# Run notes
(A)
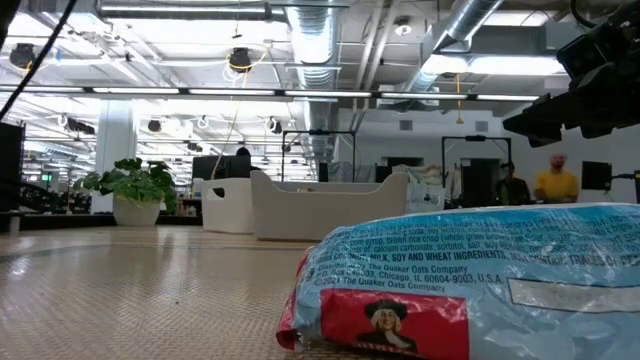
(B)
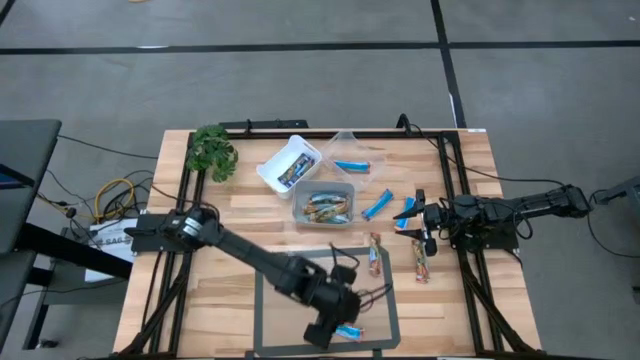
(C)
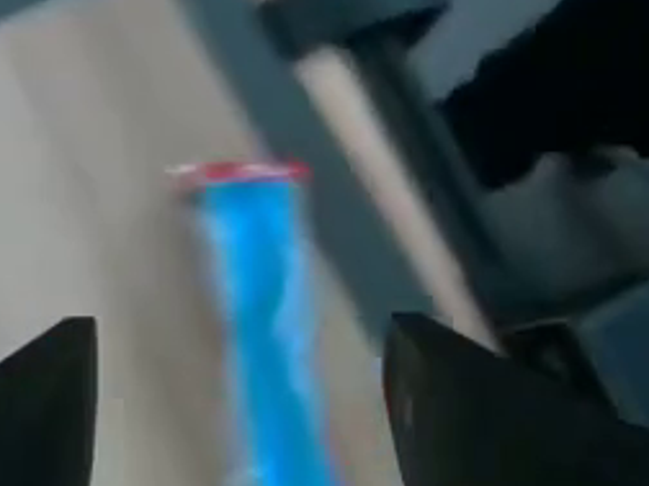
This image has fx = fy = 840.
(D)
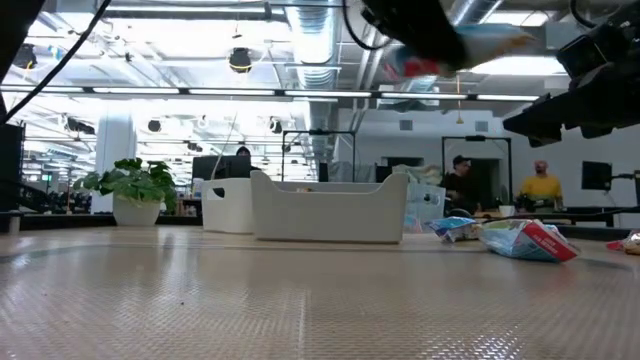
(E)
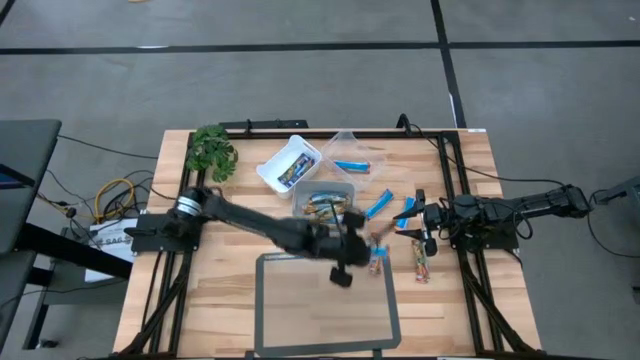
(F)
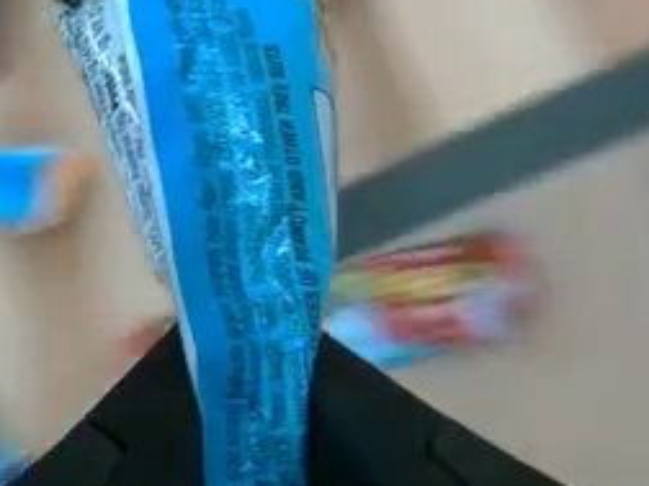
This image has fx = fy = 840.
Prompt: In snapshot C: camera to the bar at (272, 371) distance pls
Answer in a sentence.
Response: It's 245 millimetres away.

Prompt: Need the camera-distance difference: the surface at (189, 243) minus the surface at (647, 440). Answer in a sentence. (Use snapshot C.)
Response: That's about 188 millimetres.

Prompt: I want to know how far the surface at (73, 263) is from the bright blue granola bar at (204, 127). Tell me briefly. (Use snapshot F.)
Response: Roughly 238 millimetres in a straight line.

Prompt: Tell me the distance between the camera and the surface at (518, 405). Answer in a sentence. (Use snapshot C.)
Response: That's 84 millimetres.

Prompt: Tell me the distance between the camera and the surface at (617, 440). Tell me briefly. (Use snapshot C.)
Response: Somewhere near 78 millimetres.

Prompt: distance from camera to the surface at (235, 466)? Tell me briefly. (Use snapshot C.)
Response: 260 millimetres from the camera.

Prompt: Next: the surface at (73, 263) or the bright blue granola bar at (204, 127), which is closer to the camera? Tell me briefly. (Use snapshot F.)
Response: The bright blue granola bar at (204, 127), I think.

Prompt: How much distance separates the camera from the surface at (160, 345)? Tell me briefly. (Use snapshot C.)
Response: About 260 millimetres from the camera.

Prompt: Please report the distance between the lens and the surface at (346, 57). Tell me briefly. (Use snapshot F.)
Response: About 299 millimetres.

